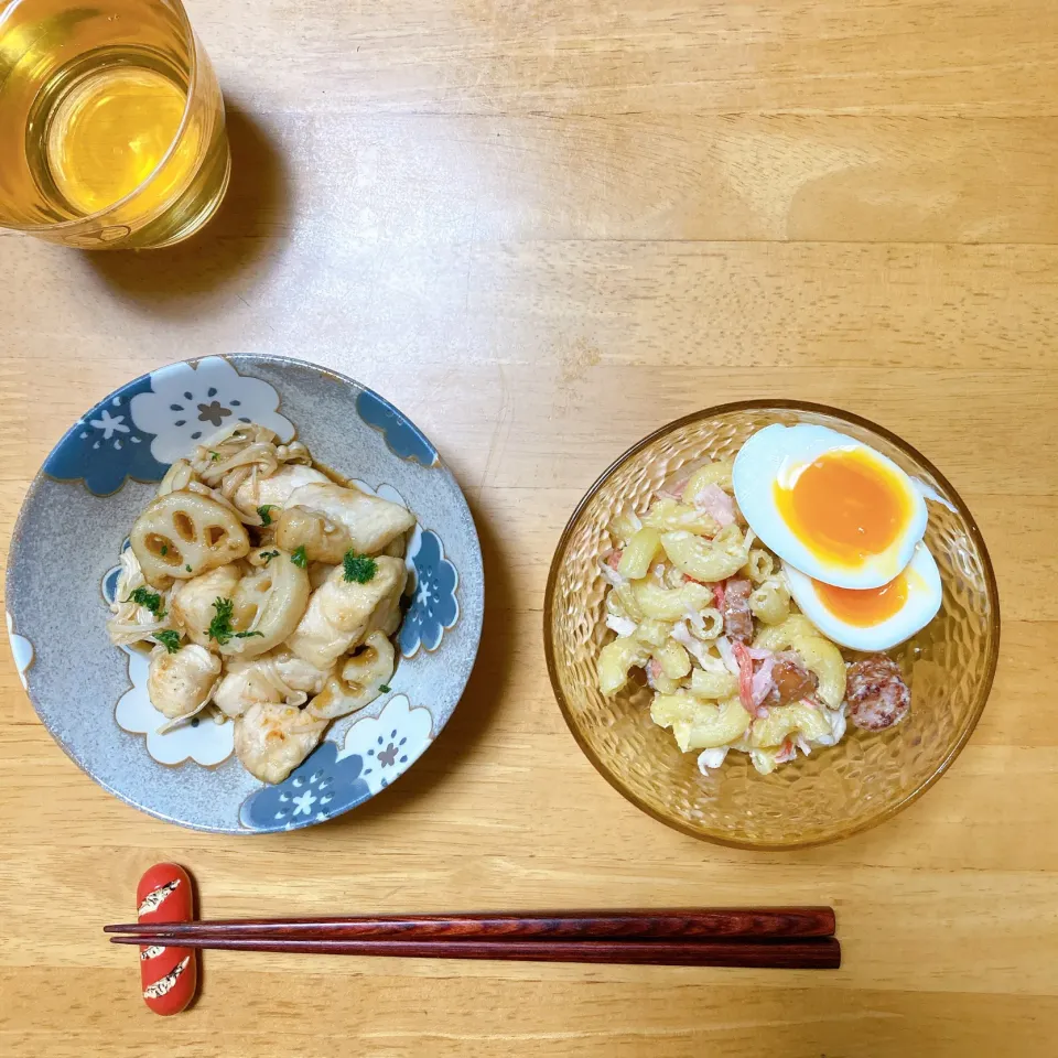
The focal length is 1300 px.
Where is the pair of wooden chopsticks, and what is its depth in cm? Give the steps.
Location: (533, 935)
Edges: (104, 929), (837, 940)
Size in pixels = √((837 − 104)² + (940 − 929)²) = 733 px
Actual size ≈ 22.6 cm
Distance = focal length × actual size ÷ size in pixels = 1300 × 22.6 ÷ 733 = 40.1 cm
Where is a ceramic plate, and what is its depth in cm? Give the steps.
Location: (116, 676)
Edges: (10, 619), (479, 563)
Size in pixels = √((479 − 10)² + (619 − 563)²) = 472 px
Actual size ≈ 14.1 cm
Distance = focal length × actual size ÷ size in pixels = 1300 × 14.1 ÷ 472 = 38.8 cm
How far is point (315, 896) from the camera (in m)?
0.415
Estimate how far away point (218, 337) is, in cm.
41.7
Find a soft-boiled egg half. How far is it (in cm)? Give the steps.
Location: (829, 505)
Edges: (738, 452), (913, 553)
Size in pixels = √((913 − 738)² + (553 − 452)²) = 202 px
Actual size ≈ 5.7 cm
Distance = focal length × actual size ÷ size in pixels = 1300 × 5.7 ÷ 202 = 36.7 cm
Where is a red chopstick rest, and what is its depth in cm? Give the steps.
Location: (159, 959)
Edges: (164, 863), (170, 1013)
Size in pixels = √((170 − 164)² + (1013 − 863)²) = 150 px
Actual size ≈ 4.7 cm
Distance = focal length × actual size ÷ size in pixels = 1300 × 4.7 ÷ 150 = 40.7 cm
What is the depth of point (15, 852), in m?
0.418
